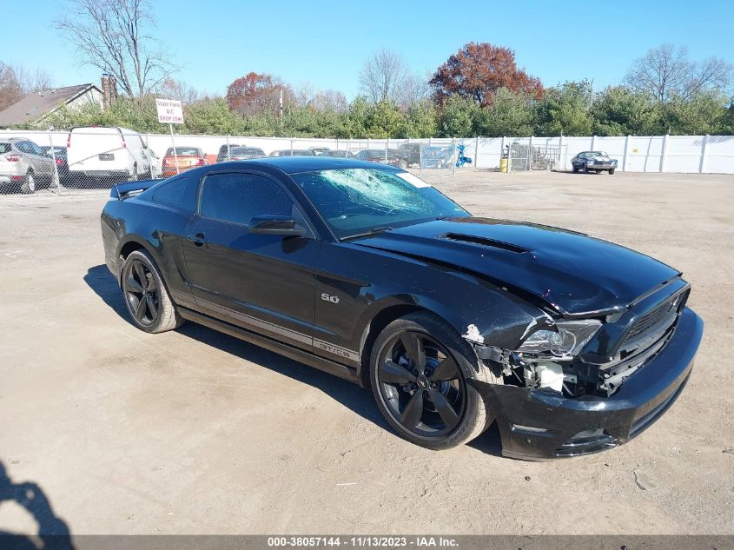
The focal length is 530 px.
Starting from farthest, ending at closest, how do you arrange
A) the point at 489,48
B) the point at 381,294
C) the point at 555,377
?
the point at 489,48 > the point at 381,294 > the point at 555,377

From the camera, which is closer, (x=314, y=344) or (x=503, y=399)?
(x=503, y=399)

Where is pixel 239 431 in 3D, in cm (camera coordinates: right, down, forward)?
(-79, 96, 327)

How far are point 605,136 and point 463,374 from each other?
151 feet

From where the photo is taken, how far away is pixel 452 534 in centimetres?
240

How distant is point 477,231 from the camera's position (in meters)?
3.55

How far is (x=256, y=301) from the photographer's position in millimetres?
3777

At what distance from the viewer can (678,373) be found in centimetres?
286

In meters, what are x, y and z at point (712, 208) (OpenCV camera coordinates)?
(9.74, -1.86, 14.99)

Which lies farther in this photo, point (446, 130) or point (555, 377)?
point (446, 130)

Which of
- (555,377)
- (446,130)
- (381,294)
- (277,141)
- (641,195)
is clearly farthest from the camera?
(446,130)

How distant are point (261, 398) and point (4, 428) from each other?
1.57 m

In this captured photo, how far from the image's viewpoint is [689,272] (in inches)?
279

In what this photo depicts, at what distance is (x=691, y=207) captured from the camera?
1536cm

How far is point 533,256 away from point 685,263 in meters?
5.85

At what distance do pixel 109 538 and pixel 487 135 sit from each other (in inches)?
1928

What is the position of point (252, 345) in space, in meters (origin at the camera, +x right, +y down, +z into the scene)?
(-1.01, 0.62, 4.68)

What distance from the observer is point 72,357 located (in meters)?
4.41

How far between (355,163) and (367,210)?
810mm

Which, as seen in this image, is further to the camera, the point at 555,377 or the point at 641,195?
the point at 641,195

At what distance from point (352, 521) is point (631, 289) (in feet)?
6.03

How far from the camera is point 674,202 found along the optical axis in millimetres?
16844

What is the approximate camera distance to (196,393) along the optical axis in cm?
377
